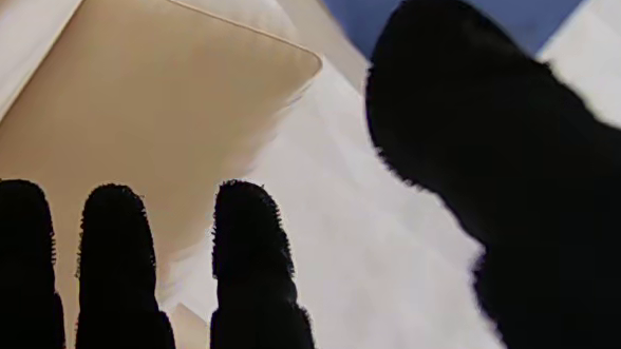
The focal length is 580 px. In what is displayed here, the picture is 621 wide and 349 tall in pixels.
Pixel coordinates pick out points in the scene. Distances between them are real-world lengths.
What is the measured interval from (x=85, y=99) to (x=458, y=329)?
37.4cm

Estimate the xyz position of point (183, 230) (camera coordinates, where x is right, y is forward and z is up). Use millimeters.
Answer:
(-106, 474, -47)

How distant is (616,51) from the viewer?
2.309 feet

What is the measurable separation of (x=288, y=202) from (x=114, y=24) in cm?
21.8

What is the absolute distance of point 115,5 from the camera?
0.481 metres

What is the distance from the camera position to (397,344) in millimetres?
524

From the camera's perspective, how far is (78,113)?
463mm

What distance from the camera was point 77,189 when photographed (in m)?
0.456

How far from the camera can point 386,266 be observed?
529mm

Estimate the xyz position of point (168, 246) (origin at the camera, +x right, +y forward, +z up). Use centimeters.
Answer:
(-11.7, 46.9, -6.0)

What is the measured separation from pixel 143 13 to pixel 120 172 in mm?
145

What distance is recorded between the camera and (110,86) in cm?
47.3

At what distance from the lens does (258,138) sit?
1.659 feet

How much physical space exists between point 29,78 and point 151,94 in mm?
107

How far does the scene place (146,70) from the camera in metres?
0.483

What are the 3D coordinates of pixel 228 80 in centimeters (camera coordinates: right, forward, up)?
(-7.2, 50.4, 8.3)
